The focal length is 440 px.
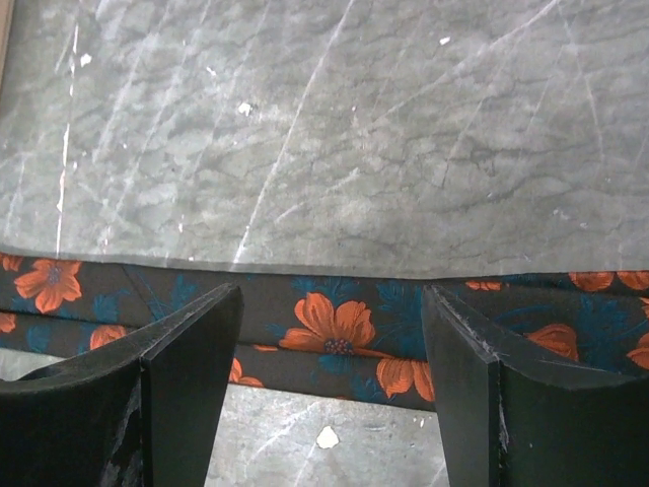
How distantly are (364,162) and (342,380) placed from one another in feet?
0.317

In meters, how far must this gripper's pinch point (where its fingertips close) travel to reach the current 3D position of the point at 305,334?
0.052

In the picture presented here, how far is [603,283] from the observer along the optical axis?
0.519 feet

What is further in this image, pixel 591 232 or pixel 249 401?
pixel 249 401

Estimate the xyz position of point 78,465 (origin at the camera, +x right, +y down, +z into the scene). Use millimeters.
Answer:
(-35, 31, 64)

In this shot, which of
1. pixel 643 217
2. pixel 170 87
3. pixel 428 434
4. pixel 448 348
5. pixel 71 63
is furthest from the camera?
pixel 71 63

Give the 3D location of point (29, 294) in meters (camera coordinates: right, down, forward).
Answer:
(-0.162, 0.028, 0.249)

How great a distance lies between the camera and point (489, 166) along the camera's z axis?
0.177 m

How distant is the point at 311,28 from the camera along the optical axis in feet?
0.680

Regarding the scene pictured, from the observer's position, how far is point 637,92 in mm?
159

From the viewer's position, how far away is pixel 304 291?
198 mm

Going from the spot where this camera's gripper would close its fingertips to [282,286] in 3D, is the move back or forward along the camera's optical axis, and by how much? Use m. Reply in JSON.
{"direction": "forward", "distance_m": 0.053}

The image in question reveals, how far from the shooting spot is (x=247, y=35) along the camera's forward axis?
21.9cm

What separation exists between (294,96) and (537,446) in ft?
0.604

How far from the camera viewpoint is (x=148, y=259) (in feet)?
0.772

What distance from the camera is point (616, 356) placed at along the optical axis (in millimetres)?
150

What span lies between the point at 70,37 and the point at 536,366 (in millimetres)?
298

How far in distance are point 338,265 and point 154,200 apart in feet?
0.352

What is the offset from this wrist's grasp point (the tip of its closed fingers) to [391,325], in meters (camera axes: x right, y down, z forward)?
(0.026, 0.016, 0.033)

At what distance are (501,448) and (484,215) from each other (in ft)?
0.393

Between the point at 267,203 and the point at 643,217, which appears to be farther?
the point at 267,203

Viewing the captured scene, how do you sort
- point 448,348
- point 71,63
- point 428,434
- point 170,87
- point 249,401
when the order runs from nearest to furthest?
point 448,348, point 428,434, point 249,401, point 170,87, point 71,63

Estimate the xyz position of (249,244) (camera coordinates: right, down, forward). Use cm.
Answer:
(-3.6, 0.0, 21.4)

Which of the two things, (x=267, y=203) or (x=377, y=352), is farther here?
(x=267, y=203)

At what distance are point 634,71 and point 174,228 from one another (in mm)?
215

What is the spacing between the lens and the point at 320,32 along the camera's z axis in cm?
20.6

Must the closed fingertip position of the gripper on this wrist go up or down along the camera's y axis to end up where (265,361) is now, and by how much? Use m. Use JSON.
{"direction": "down", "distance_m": 0.036}
